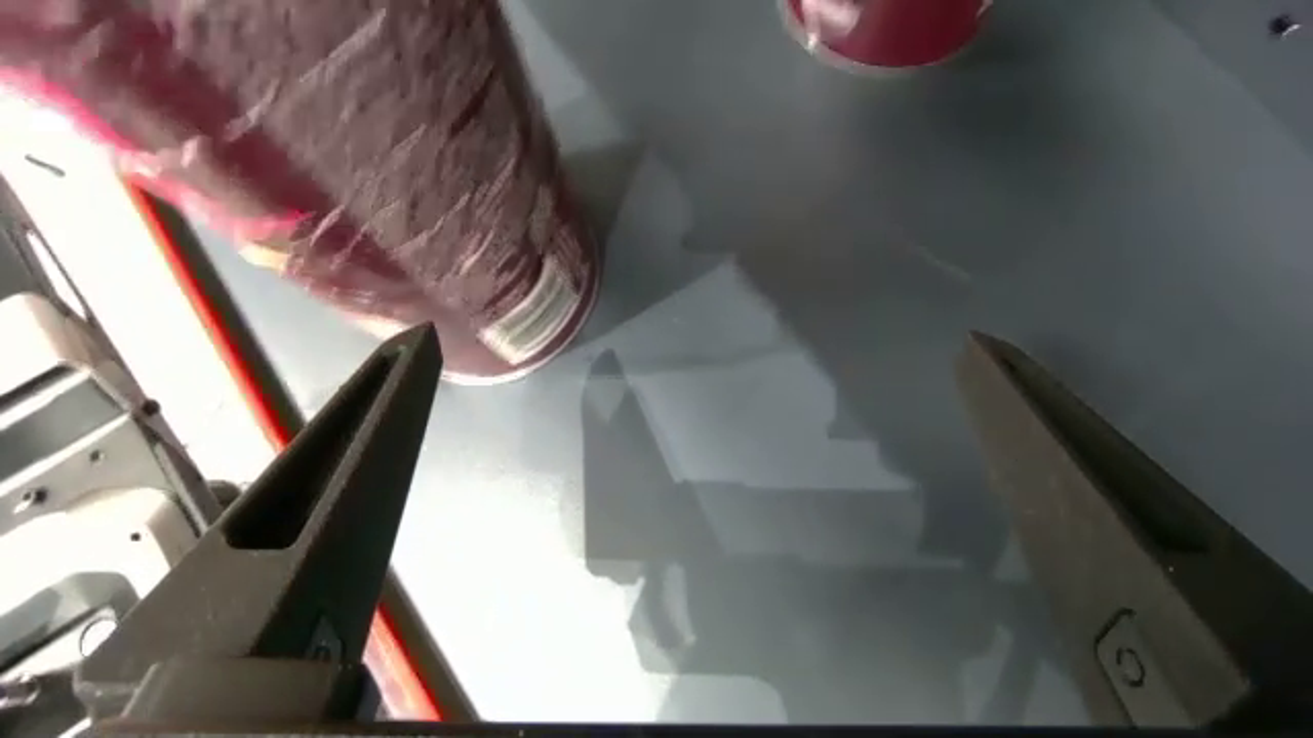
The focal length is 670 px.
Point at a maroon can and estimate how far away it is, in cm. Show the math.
Position in the image: (868, 33)
Edge pixels: (794, 35), (973, 35)
Span in the image = 973 - 794 = 179 px
True span: about 5.4 cm
Depth = focal length * true span / span in the image = 670 * 5.4 / 179 = 20.2 cm
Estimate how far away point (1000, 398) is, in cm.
10.7
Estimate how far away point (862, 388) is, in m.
0.194
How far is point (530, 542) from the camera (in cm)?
19.1
